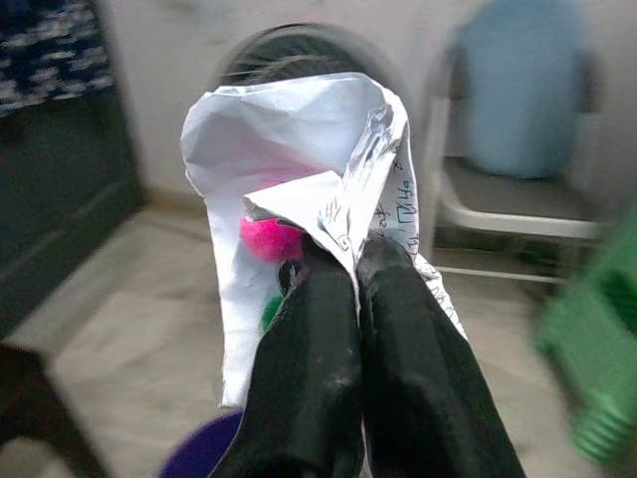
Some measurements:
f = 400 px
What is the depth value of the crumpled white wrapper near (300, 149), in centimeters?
10.1 centimeters
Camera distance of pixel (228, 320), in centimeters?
11.9 centimeters
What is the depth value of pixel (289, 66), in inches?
19.5 inches
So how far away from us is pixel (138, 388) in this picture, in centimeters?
91.9 centimeters
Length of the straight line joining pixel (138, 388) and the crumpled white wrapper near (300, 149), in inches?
38.6 inches
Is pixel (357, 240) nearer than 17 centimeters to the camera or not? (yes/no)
Yes
